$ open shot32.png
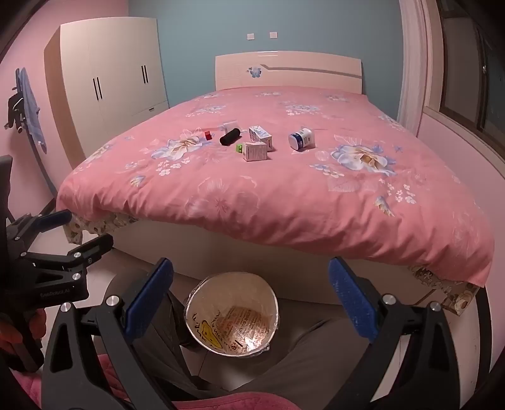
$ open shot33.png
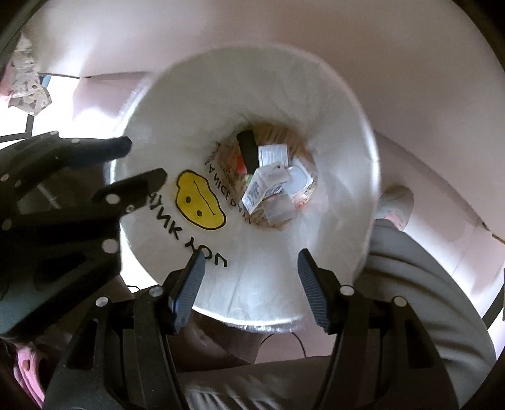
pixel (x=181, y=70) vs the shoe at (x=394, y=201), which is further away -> The shoe at (x=394, y=201)
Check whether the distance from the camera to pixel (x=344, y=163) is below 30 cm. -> Yes
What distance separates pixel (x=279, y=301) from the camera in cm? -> 17.6 cm
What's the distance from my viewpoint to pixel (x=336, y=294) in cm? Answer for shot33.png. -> 7.5 cm
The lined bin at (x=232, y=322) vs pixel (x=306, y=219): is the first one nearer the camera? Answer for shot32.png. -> No
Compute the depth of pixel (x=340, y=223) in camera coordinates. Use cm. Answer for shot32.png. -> 32.2 cm
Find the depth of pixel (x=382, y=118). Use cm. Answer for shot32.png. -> 91.8 cm
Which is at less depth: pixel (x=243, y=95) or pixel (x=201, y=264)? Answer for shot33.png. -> Pixel (x=201, y=264)
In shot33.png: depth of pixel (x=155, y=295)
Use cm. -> 7.3 cm
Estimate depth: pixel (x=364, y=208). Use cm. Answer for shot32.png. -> 32.3 cm
